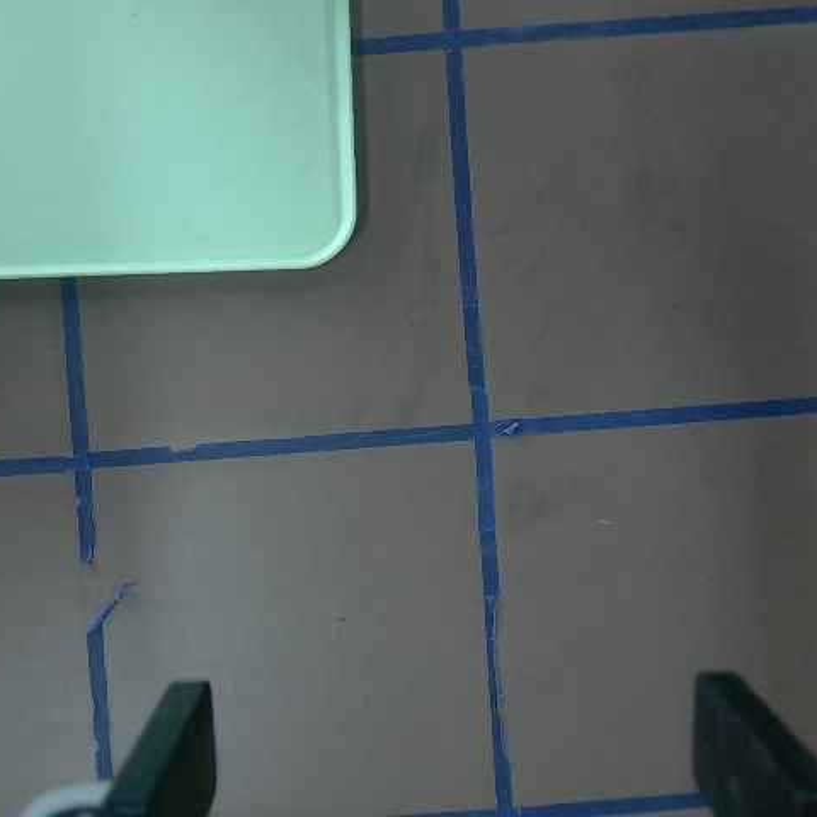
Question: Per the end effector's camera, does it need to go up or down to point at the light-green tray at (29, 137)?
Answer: Up.

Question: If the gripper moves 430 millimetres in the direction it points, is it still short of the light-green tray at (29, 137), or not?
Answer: No.

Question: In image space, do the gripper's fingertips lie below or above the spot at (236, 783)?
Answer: Above.

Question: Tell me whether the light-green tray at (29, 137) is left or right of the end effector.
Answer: Left.

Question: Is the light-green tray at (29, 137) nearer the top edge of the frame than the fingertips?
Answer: Yes.

